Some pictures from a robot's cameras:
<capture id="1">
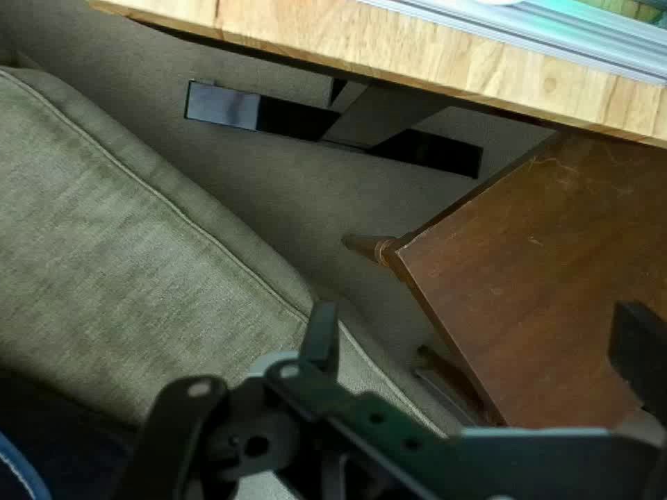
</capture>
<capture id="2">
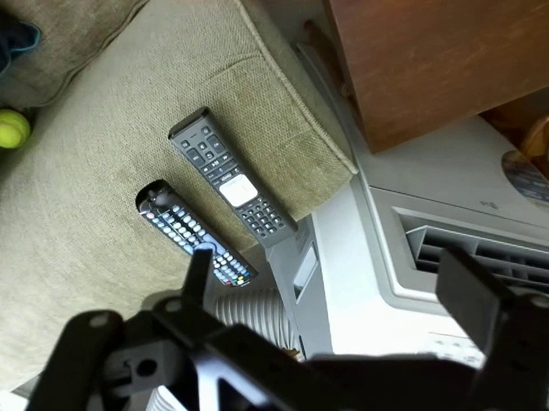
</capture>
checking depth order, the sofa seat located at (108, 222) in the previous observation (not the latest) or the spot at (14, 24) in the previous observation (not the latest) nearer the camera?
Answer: the sofa seat located at (108, 222) in the previous observation (not the latest)
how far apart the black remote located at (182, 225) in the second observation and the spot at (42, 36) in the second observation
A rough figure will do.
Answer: 389 millimetres
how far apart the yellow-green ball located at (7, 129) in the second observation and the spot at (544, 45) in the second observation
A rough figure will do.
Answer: 794 millimetres
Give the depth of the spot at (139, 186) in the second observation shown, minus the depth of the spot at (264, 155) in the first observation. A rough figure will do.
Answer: -691 millimetres
